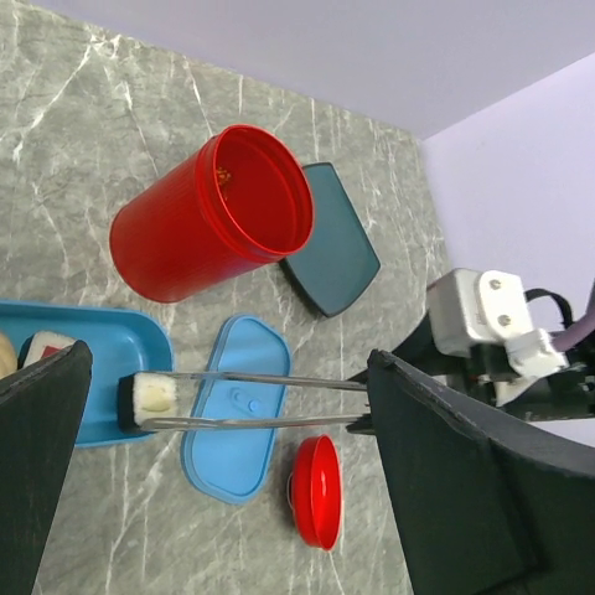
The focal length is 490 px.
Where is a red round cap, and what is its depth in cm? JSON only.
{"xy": [321, 490], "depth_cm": 49.0}
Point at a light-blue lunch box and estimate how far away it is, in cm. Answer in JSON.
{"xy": [104, 405], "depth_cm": 39.4}
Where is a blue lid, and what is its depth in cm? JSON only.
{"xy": [238, 460], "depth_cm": 47.0}
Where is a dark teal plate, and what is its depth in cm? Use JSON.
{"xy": [335, 242], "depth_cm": 65.8}
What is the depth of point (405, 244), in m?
0.825
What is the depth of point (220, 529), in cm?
44.6
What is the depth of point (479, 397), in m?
0.281
